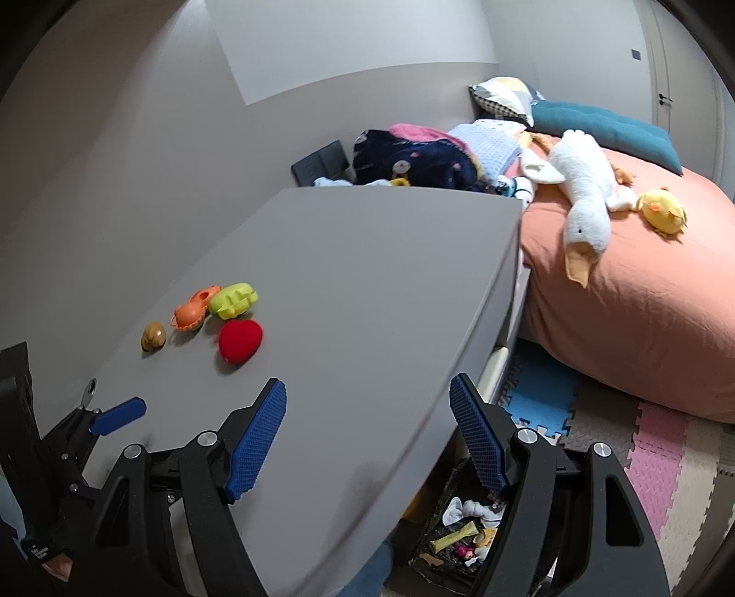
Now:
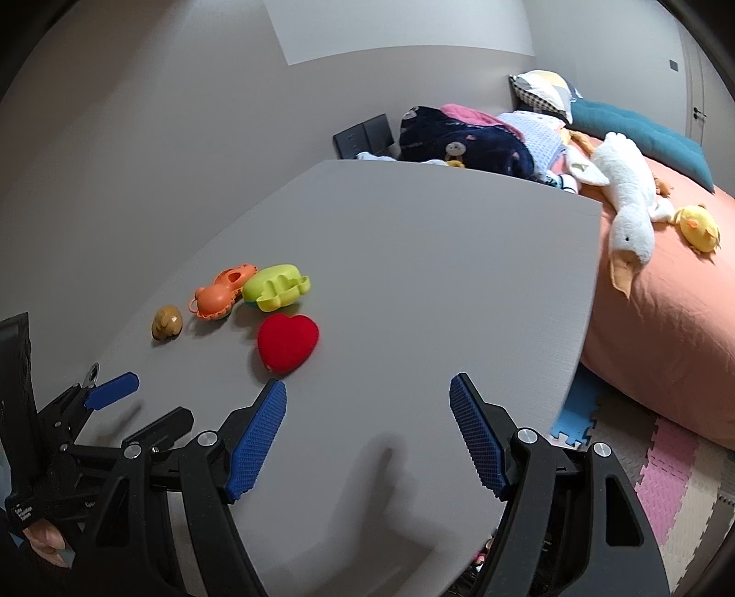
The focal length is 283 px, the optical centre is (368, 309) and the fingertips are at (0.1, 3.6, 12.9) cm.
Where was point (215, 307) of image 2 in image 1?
[189, 320]
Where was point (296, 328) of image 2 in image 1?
[244, 329]
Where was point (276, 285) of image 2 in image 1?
[232, 298]
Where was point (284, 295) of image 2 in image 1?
[237, 305]
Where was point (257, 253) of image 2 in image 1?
[223, 275]
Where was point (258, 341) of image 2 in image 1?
[219, 344]
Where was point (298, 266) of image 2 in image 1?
[252, 283]
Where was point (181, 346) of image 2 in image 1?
[166, 355]
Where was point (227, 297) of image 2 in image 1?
[199, 312]
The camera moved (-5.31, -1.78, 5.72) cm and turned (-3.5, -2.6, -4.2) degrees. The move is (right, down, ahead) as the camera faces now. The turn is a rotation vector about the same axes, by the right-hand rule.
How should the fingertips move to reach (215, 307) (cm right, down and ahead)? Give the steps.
Same point in image 1: (189, 320)
Lens distortion: large, but it mostly cancels out here
Corrected for the turn = (189, 320) rotated by (3.5, 2.6, 4.2) degrees = (207, 290)
Parallax in y = 290 - 307 = -17 px
Pixels from centre = 290 - 309 = -19 px
Depth = (focal length * move down - pixels from centre * move ahead) / parallax = (283 * (-1.78) - (-19) * 5.72) / (-17) = (-503.74 - (-108.68)) / (-17) = -395.06 / (-17) = 23.2 cm
Right of the camera ≈ -14.0 cm
Down from the camera ≈ -0.2 cm
Offset = (right, down, depth) - fingertips = (-14.0, -0.2, 23.2) - (0.1, 3.6, 12.9) = (-14.1, -3.8, 10.3) cm
Between the fingers? no
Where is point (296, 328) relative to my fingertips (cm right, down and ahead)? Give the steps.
Same point in image 1: (244, 329)
Lens distortion: too large to triangulate
Depth ≈ 19.1 cm
Right of the camera = (x - centre x) * depth / focal length = (296 - 368) * 19.1 / 283 = -4.9 cm
Down from the camera = (y - centre y) * depth / focal length = (328 - 309) * 19.1 / 283 = 1.3 cm
Offset = (right, down, depth) - fingertips = (-4.9, 1.3, 19.1) - (0.1, 3.6, 12.9) = (-5.0, -2.3, 6.2) cm
Between the fingers? no
